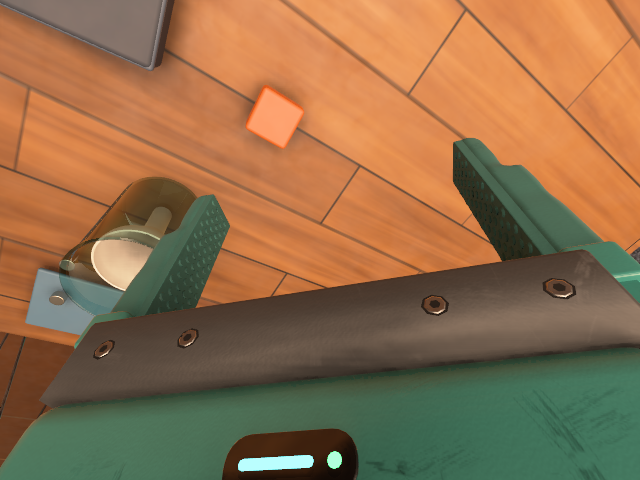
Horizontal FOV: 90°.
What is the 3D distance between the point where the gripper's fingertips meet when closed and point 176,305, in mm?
83

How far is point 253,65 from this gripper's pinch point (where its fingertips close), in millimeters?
223

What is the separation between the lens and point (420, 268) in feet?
1.601

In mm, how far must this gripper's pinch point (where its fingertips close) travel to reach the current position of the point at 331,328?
100

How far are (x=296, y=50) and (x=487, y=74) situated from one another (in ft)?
0.686

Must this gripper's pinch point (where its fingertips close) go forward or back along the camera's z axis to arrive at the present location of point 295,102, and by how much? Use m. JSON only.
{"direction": "forward", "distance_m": 0.173}

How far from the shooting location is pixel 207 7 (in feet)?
0.911

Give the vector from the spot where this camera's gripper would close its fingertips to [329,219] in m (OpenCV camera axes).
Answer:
(0.007, -0.002, 0.264)

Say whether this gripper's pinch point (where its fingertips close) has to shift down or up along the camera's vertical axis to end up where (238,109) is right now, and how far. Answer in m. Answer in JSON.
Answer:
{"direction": "up", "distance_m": 0.109}

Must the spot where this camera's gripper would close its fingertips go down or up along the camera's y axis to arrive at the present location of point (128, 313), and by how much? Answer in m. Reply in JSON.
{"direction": "down", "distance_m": 0.047}

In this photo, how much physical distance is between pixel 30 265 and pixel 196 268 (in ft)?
1.285

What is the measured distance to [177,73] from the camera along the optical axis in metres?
0.300

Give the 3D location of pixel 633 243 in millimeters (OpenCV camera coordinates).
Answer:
(527, 6, 536)

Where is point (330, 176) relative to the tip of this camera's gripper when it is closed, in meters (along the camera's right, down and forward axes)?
(0.008, -0.051, 0.231)

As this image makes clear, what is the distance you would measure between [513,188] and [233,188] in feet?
1.046

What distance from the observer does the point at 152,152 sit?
335 millimetres

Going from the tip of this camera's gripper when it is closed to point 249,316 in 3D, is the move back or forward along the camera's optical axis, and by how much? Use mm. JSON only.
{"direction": "back", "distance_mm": 83}

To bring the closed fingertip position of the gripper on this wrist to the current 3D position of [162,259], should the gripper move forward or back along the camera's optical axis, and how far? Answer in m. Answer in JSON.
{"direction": "back", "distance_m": 0.033}

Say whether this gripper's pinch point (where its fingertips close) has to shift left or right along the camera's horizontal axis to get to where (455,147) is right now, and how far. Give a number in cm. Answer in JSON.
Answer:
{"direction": "right", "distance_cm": 5.2}

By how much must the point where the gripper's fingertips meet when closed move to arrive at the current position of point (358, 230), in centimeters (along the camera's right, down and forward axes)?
(4.7, 1.2, 28.1)
